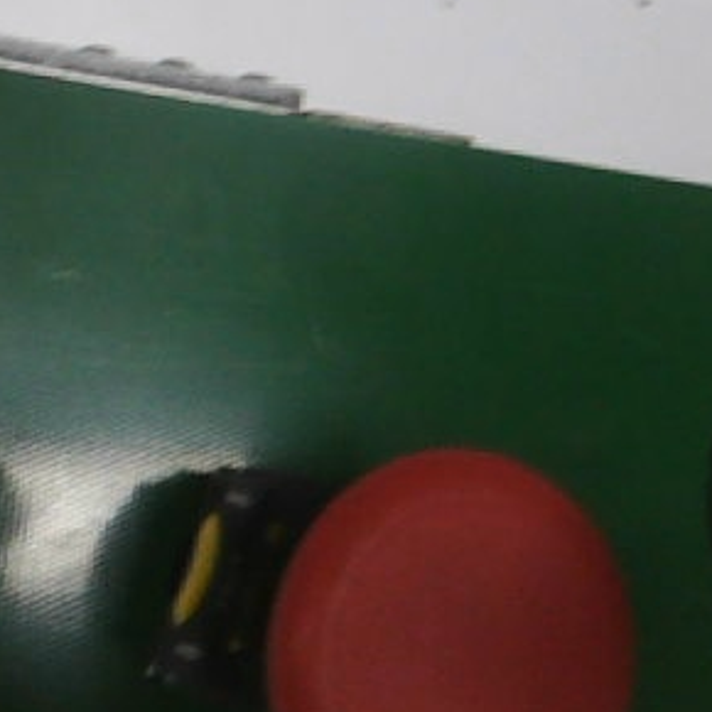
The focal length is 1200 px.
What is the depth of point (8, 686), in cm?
17.4
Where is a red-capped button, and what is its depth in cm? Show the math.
Location: (452, 671)
Edge pixels: (268, 644), (634, 644)
Size in pixels = 634 - 268 = 366 px
Physical size ≈ 4.1 cm
Depth = focal length · physical size / size in pixels = 1200 · 4.1 / 366 = 13.4 cm
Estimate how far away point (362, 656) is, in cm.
12.7
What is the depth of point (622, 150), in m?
0.30
